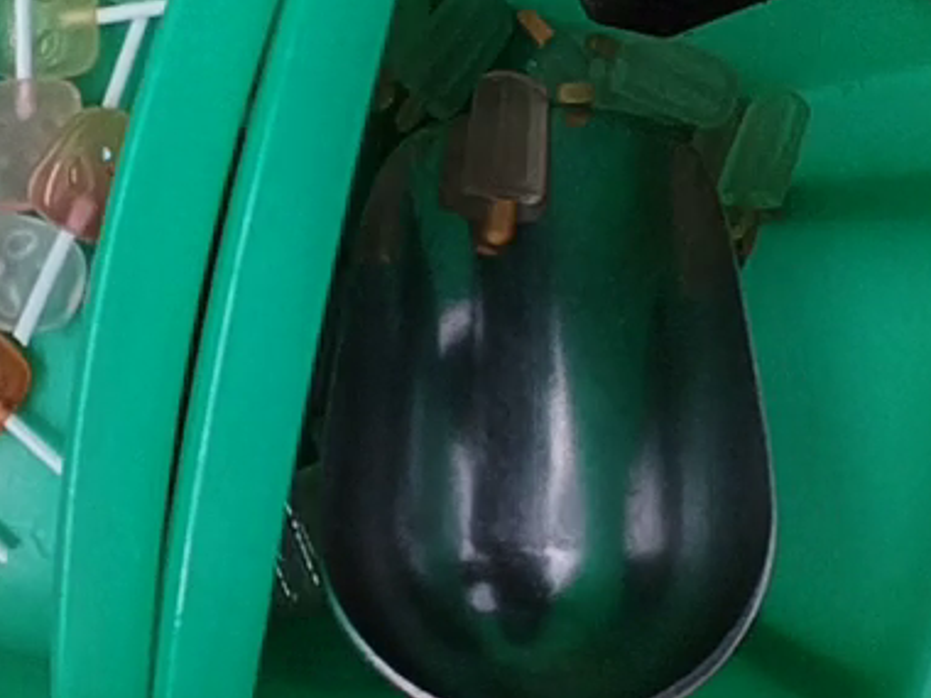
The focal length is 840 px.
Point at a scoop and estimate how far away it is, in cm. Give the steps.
Pixel: (547, 503)
Endpoints: (321, 551), (769, 497)
Apparent size = √((769 - 321)² + (551 - 497)²) = 451 px
Actual size ≈ 5.5 cm
Depth = focal length · actual size / apparent size = 840 · 5.5 / 451 = 10.2 cm
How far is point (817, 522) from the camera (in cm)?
14.8
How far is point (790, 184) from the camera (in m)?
0.167
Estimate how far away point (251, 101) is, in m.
0.072
